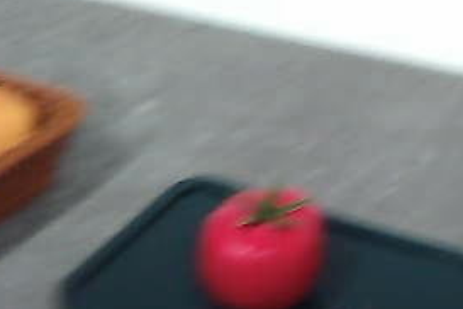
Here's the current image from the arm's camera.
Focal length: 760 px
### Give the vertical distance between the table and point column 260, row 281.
4.6 centimeters

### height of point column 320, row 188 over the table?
0.0 centimeters

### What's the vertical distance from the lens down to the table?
35.5 centimeters

